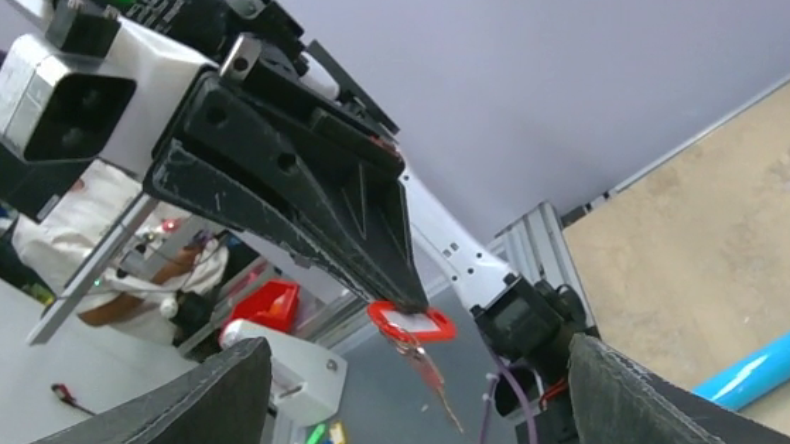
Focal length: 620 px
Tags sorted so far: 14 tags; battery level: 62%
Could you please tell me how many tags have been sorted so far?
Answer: So far, 14 tags have been sorted.
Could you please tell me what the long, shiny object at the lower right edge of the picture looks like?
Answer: It looks like a smooth, glossy blue tube or rod.
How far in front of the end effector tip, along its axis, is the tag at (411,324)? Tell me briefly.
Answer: 6.5 cm in the pointing direction.
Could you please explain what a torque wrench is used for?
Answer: A torque wrench is used to tighten a bolt or nut to a specific torque.
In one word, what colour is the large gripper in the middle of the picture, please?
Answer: Black
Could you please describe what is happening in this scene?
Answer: A black robotic gripper is holding a small red-framed key tag with a metal ring and something dangling from it. Another robot arm with white and black parts is visible nearby, along with a grey surface and a plain pale wall. A person in light clothing and assorted equipment can be seen on the left.
